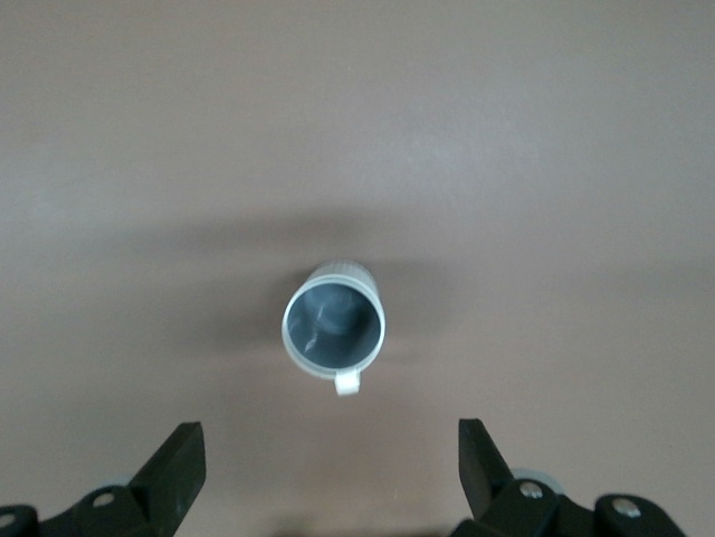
### I'd like to know the distance between the surface at [93, 375] and the surface at [181, 218].
19.9 centimetres

### Please report the distance between the lens and the surface at [24, 441].
47.4 centimetres

### I need the actual distance from the surface at [507, 437] to the surface at [86, 190], not the on-screen one.
50.1 centimetres

### What depth does the camera see the surface at [387, 396] at?
45.6 centimetres

### i need the depth for the surface at [86, 190]
42.2 centimetres

